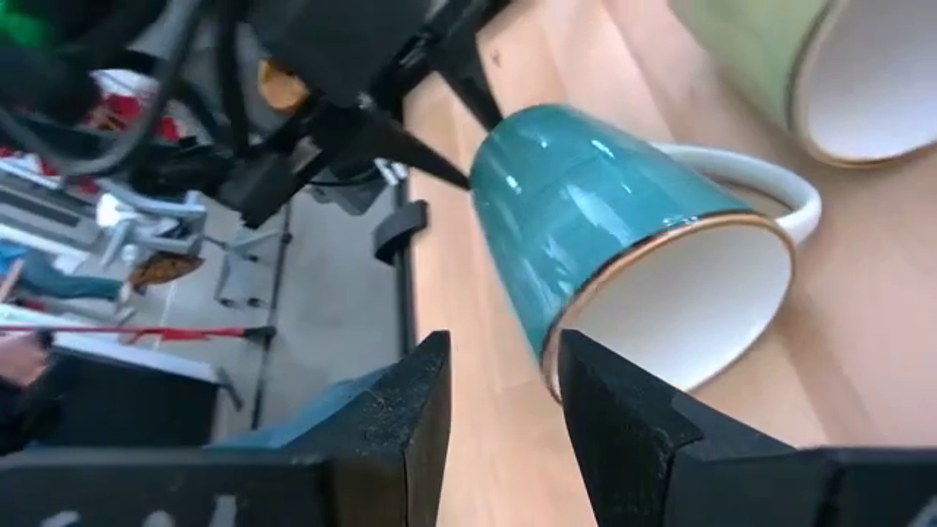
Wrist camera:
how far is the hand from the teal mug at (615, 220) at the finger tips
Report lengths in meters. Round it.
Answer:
roughly 0.05 meters
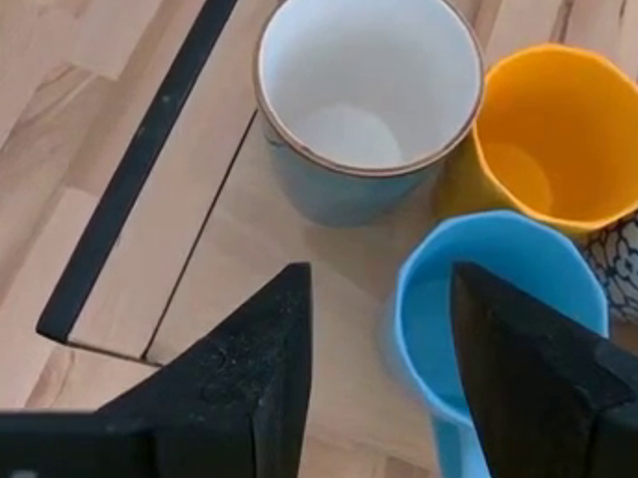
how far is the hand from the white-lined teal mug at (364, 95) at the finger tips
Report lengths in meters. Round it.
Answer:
roughly 0.19 meters
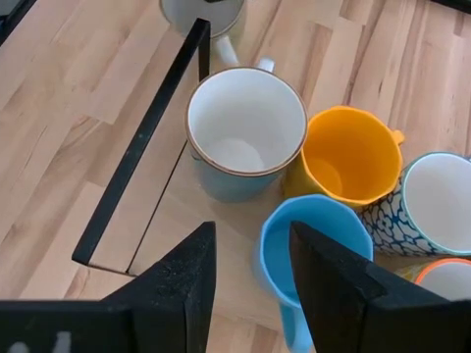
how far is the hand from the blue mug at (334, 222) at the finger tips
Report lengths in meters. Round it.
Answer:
roughly 0.18 meters
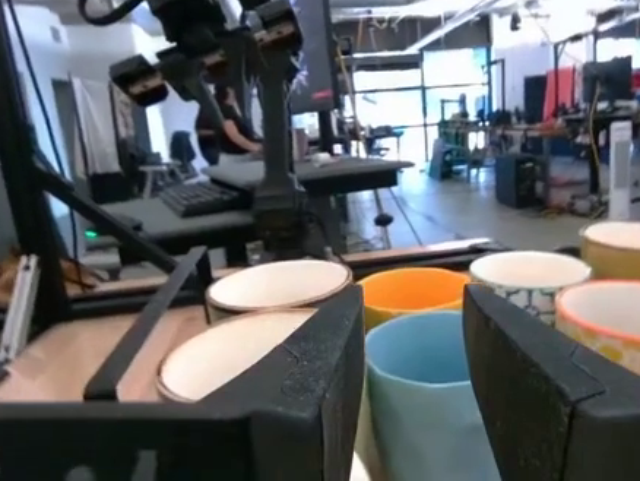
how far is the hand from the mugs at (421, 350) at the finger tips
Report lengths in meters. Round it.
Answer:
roughly 0.21 meters
